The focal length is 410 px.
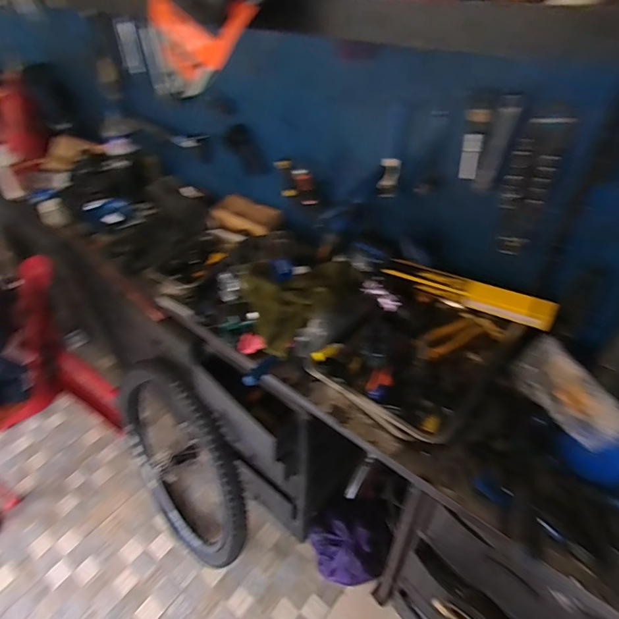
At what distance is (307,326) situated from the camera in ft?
2.74

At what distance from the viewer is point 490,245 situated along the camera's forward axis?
79.9 cm

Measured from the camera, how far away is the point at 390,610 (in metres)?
1.24

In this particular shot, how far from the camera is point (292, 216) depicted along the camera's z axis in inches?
46.15

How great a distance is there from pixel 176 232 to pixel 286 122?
0.53 meters

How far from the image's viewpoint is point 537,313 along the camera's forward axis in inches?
30.87

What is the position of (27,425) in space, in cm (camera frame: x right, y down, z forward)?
(-122.4, 50.6, 176.4)

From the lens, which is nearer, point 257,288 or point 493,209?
point 493,209

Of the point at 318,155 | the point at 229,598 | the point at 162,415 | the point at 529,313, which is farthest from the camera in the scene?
the point at 162,415

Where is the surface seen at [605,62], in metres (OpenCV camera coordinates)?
(0.394, -0.328, 0.539)

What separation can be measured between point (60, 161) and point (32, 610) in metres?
1.57

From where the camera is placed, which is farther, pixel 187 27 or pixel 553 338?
pixel 553 338

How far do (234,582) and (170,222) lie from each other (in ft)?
3.87

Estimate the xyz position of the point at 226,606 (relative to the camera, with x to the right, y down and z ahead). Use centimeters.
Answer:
(-25.9, 92.8, 126.9)

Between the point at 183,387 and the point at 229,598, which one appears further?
the point at 229,598

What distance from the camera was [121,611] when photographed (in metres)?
1.27

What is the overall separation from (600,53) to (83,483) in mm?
1925

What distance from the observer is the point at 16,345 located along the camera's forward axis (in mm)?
1228

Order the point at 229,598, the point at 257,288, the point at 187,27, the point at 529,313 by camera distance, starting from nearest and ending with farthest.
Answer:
the point at 187,27 → the point at 529,313 → the point at 257,288 → the point at 229,598

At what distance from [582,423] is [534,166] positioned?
17.35 inches

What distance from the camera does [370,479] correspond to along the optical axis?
1419 mm

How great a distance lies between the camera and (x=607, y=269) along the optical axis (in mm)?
693

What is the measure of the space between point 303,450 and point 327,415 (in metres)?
0.29
